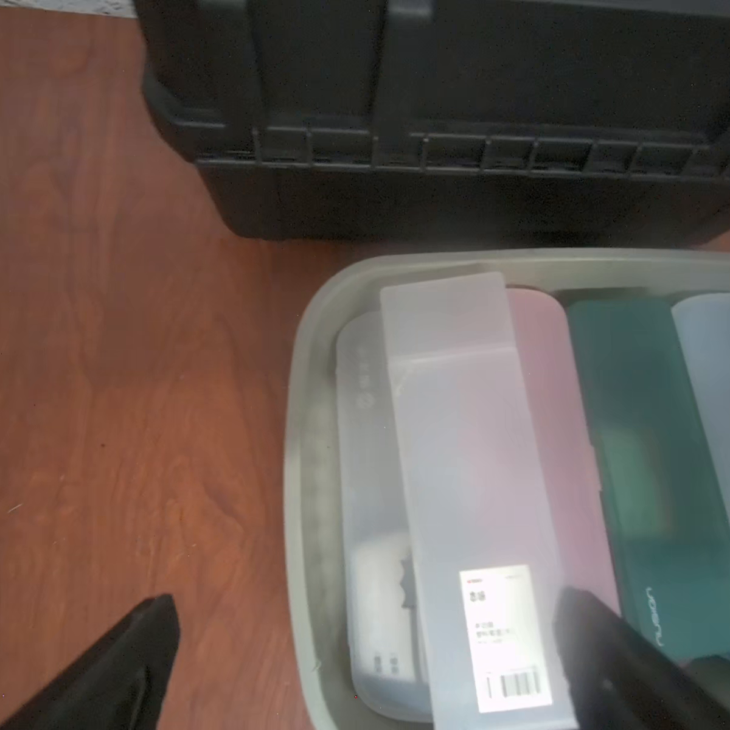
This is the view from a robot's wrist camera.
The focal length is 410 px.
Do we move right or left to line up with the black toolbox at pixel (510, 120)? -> Looks like right.
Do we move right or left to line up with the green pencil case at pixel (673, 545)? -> Looks like right.
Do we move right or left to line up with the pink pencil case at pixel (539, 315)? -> Looks like right.
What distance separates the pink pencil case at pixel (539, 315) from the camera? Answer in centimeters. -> The camera is 26.9 centimeters from the pink pencil case at pixel (539, 315).
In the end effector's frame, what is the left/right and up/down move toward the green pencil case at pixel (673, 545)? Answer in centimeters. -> The in-plane displacement from the gripper axis to the green pencil case at pixel (673, 545) amounts to 17.4 centimeters right and 9.9 centimeters down.
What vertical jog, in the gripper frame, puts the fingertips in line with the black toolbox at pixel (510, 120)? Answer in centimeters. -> That's 10.3 centimeters up, gripper frame.
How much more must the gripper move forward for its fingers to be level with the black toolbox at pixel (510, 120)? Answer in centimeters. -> Approximately 17.6 centimeters.
